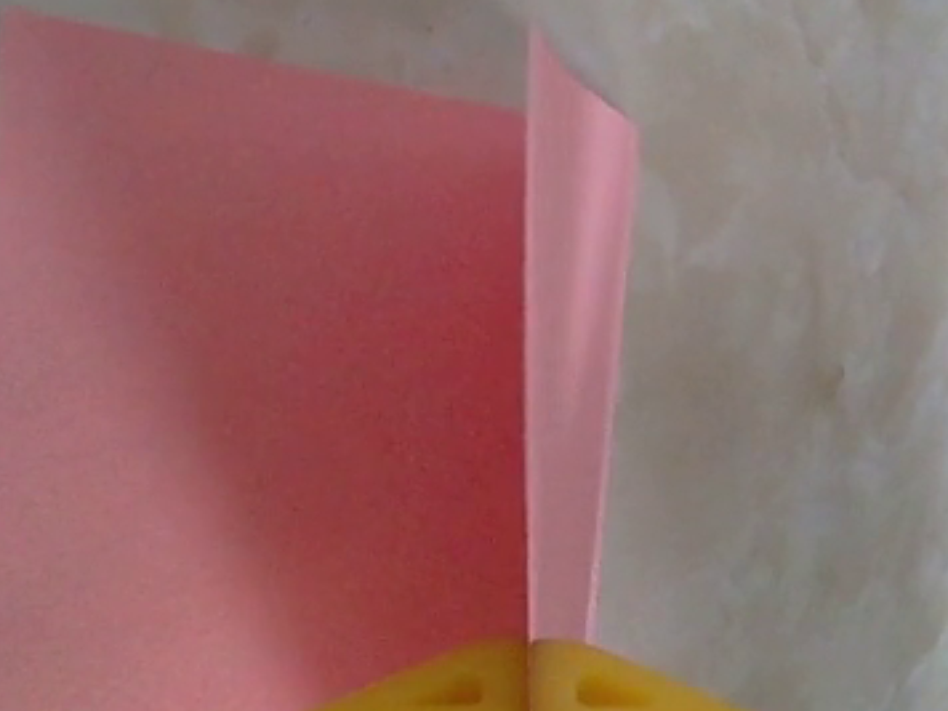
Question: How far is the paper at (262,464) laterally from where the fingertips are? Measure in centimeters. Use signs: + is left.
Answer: 3.1

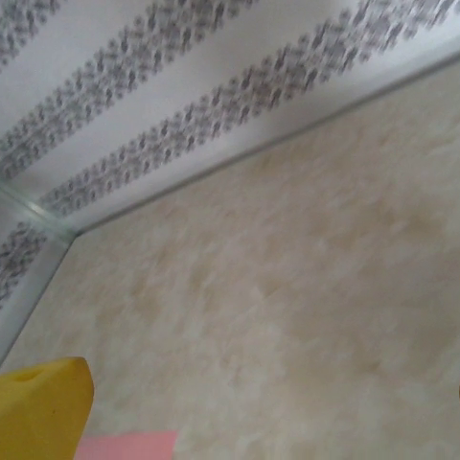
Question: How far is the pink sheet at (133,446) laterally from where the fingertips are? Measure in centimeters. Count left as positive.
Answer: 14.3

